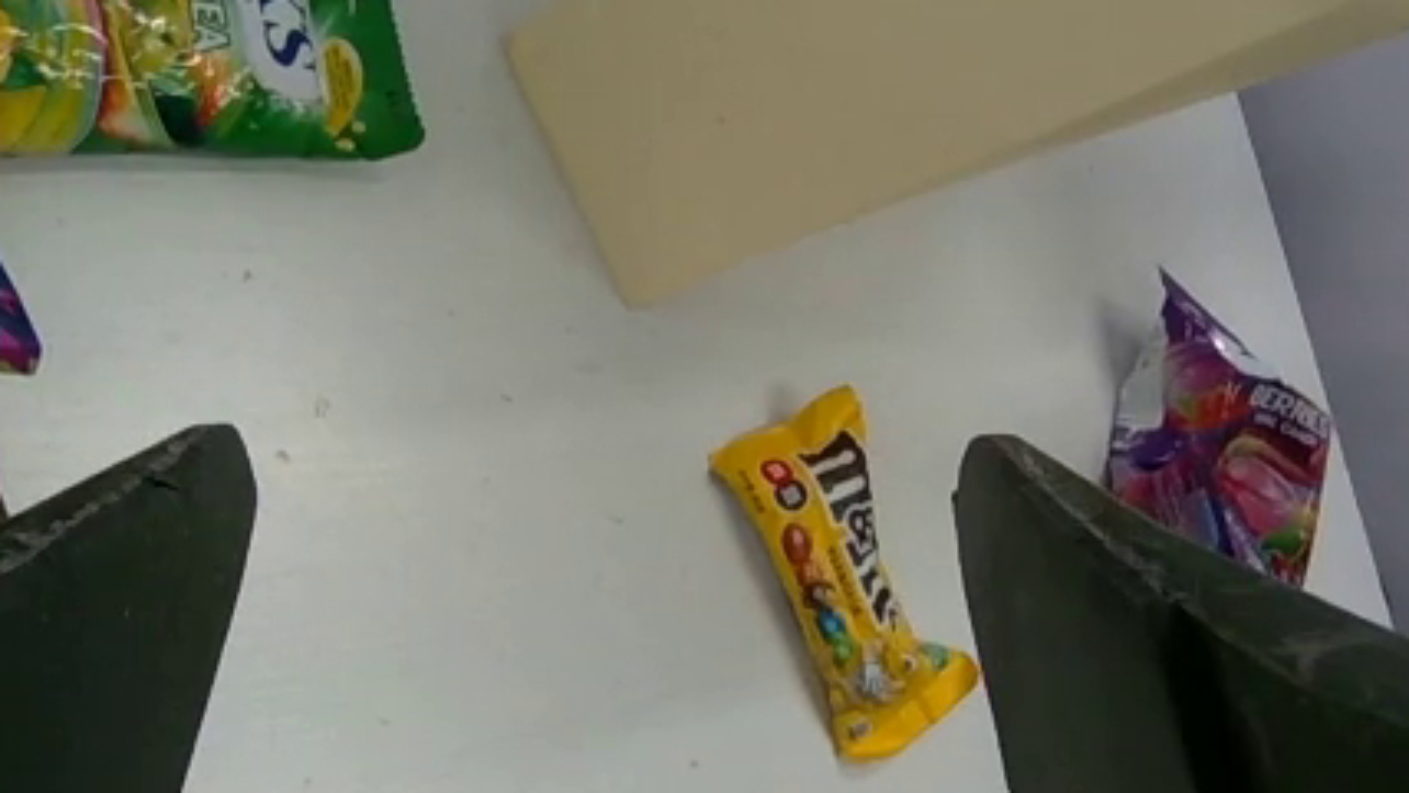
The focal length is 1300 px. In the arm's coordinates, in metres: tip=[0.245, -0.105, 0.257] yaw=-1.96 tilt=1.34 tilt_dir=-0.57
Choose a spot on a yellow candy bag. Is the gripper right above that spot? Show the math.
Yellow candy bag: pixel (841, 567)
Spot straight below the gripper: (47, 667)
Gap right in the image ~ 0.255 m
Gap up in the image ~ 0.053 m
Image right, in the arm's axes = (cos(yaw), sin(yaw)) = (cos(-1.96), sin(-1.96)) = (-0.379, -0.925)
Image up, in the arm's axes = (-sin(yaw), cos(yaw)) = (0.925, -0.379)
Move = gap right * image right + gap up * image up = 0.255 * (-0.379, -0.925) + 0.053 * (0.925, -0.379) = (-0.048, -0.256) m
Target = tip + move = (0.245, -0.105) + (-0.048, -0.256) = (0.197, -0.361) m
Distance to move = sqrt((-0.048)**2 + (-0.256)**2) = 0.260 m
Lined up (within 0.02 m)? 0.260 >= 0.02, so no
